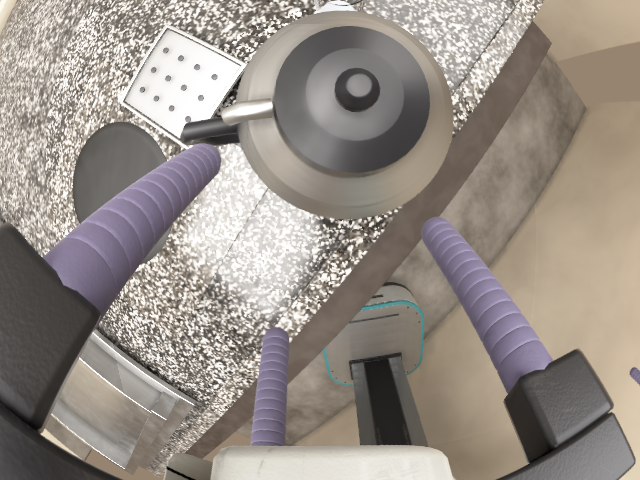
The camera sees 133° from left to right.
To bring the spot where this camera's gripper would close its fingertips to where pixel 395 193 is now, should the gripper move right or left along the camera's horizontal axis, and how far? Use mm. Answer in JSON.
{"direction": "right", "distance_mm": 66}

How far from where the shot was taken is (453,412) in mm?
995

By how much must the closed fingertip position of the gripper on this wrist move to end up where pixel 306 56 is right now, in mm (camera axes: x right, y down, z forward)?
(-2, -117, 2)

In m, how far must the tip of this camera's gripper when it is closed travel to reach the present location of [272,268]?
0.29

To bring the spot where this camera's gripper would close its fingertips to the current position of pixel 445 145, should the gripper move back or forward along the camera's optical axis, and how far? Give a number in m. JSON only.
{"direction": "forward", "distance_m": 0.061}

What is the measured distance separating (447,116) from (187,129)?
209 mm

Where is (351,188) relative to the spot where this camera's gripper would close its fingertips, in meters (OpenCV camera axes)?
(0.030, -0.042, 0.058)

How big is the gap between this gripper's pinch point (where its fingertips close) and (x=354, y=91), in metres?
0.09

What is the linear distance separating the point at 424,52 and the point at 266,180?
0.17m

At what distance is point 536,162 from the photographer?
119.0 cm

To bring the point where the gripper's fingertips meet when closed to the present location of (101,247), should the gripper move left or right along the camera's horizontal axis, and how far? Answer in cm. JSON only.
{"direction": "left", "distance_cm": 3.4}

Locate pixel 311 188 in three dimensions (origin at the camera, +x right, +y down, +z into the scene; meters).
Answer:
(-0.006, -0.039, 0.203)

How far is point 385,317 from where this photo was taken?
3.881 ft

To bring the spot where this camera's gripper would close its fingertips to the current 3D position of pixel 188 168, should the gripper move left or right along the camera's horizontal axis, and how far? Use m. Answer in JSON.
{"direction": "left", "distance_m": 0.036}

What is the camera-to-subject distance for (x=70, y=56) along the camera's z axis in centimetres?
29.9

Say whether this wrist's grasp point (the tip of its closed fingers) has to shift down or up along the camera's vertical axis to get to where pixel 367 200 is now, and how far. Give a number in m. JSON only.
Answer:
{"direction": "up", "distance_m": 0.035}

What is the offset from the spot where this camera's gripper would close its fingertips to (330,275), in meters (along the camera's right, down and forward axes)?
(0.022, 0.049, 0.272)

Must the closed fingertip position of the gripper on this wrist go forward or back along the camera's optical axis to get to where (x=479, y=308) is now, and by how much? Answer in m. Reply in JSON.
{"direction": "back", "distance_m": 0.062}

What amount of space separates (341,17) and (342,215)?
16.4 cm

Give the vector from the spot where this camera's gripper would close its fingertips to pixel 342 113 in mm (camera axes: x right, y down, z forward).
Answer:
(20, -79, 9)
